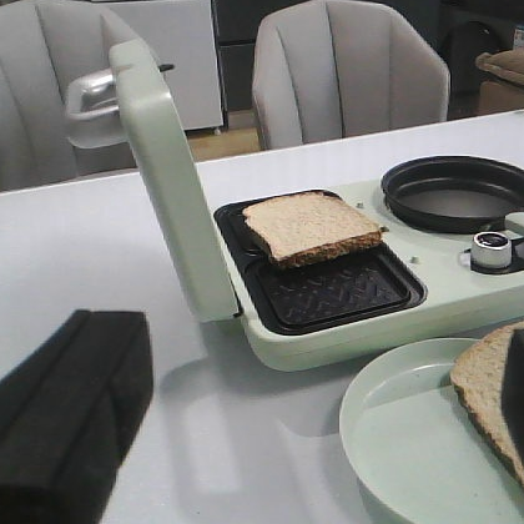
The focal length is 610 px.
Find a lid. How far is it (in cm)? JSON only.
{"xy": [150, 120], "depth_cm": 35.0}
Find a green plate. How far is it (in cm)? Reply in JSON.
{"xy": [413, 446], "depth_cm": 42.1}
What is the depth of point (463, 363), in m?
0.47
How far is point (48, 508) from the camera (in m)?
0.07
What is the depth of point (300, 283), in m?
0.52
